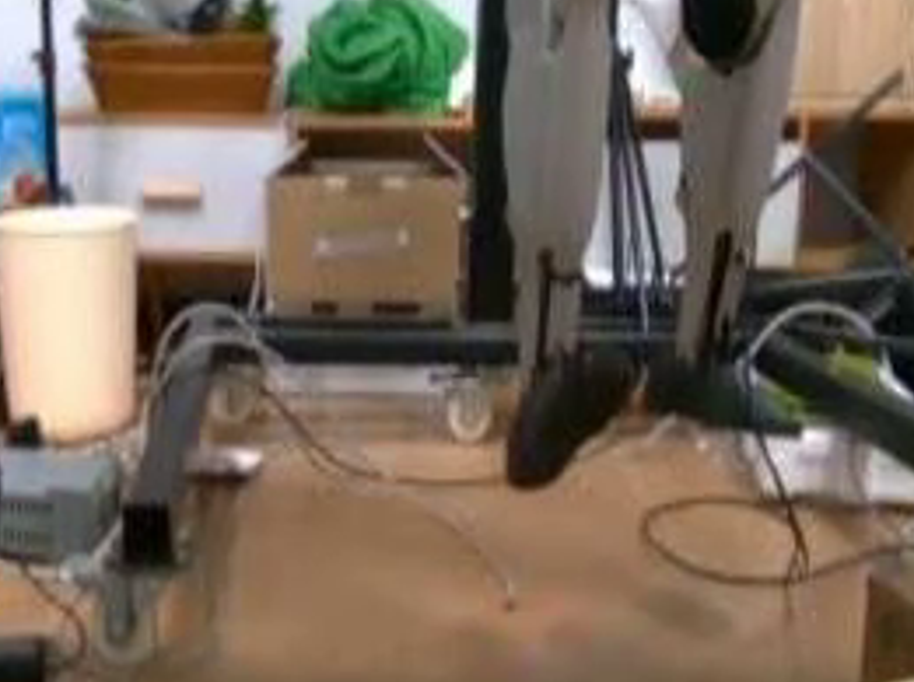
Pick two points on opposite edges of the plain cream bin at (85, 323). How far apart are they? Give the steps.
Real size ≈ 21.0 cm
Endpoints: (1, 323), (134, 323)
Size in pixels = 134 − 1 = 133 px
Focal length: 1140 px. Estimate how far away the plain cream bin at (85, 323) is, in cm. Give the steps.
Depth = focal length × real size ÷ size in pixels = 1140 × 21.0 ÷ 133 = 180.0 cm
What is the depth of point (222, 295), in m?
2.35
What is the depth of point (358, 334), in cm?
187.6
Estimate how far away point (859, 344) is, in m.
1.87
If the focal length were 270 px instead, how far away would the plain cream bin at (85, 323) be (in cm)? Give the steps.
Depth = focal length × real size ÷ size in pixels = 270 × 21.0 ÷ 133 = 42.6 cm
